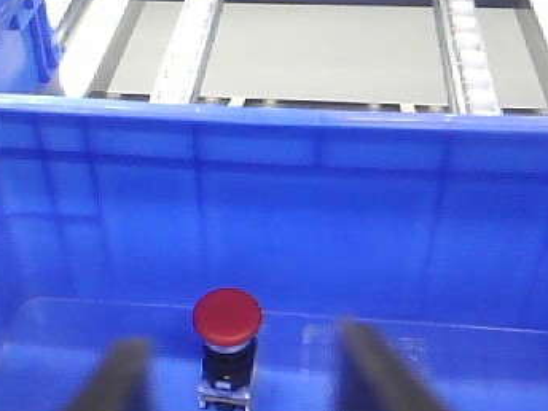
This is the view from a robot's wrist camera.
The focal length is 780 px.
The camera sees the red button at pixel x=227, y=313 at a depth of 433 millimetres.
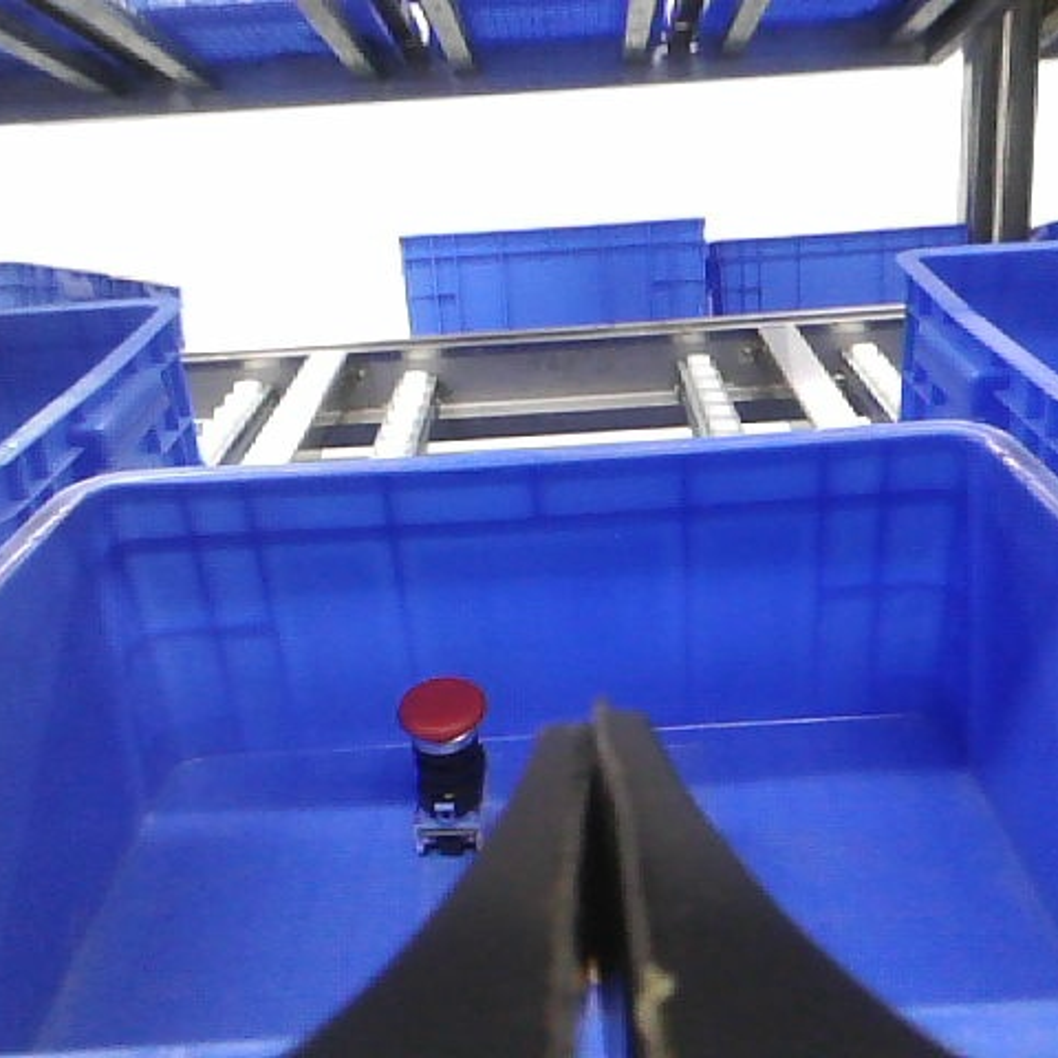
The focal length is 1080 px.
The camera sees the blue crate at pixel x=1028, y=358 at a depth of 585 millimetres.
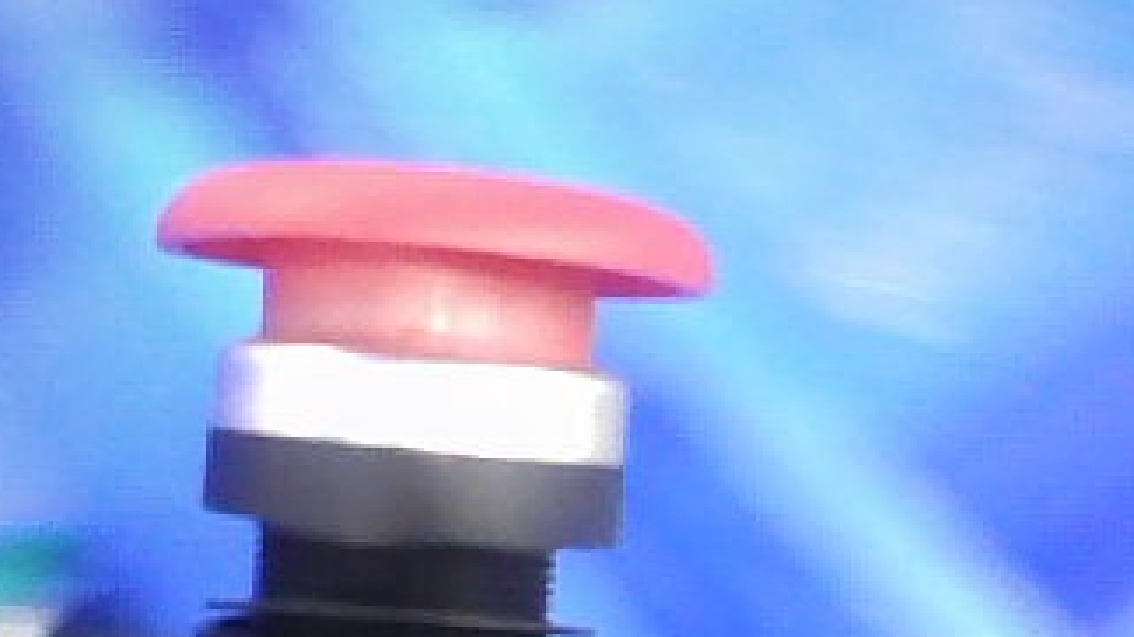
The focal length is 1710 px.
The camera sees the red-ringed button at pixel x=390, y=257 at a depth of 115 millimetres.
